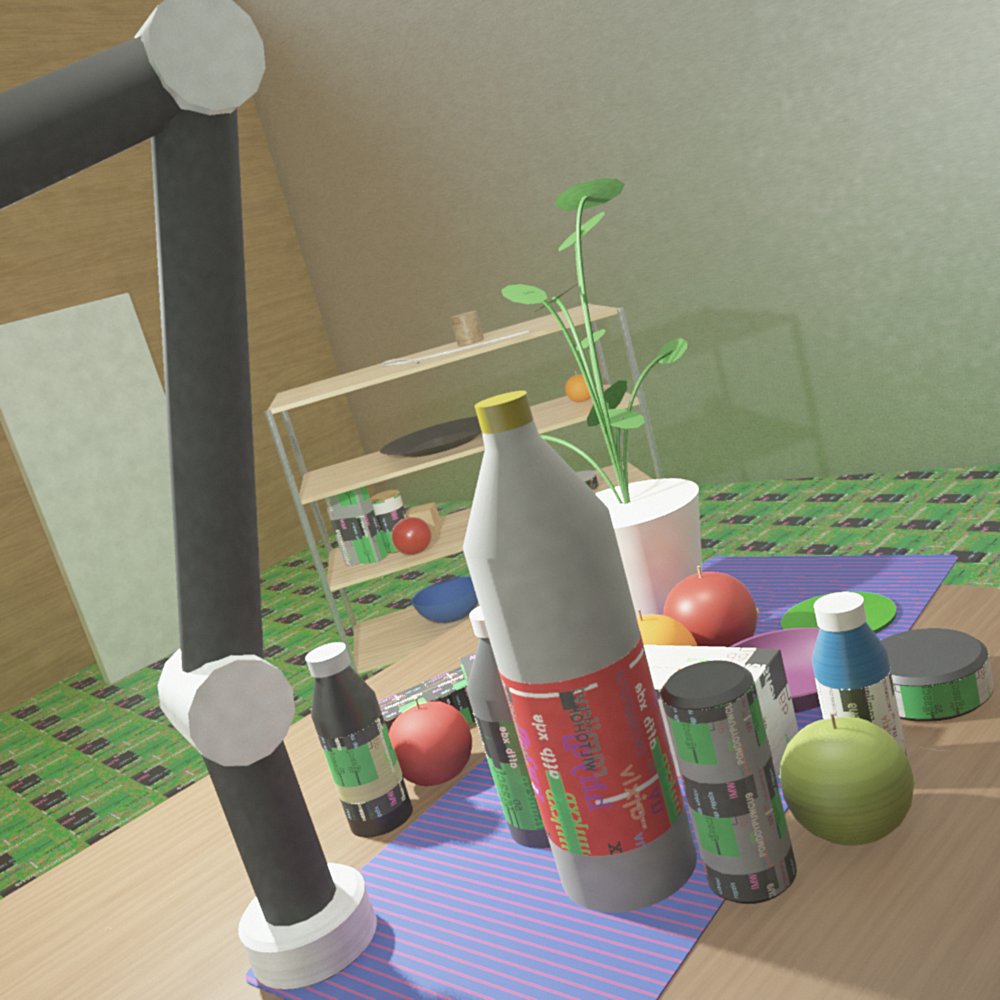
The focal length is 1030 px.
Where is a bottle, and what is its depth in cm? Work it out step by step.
Location: (356, 745)
Opposite edges: (323, 646), (386, 833)
Apparent size = sqrt((386 - 323)^2 + (833 - 646)^2) = 197 px
Real size ≈ 15.0 cm
Depth = focal length * real size / apparent size = 1030 * 15.0 / 197 = 78.4 cm
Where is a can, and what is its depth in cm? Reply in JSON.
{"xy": [938, 673], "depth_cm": 71.3}
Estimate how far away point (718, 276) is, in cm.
368.2
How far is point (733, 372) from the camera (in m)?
3.782
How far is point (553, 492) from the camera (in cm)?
56.7
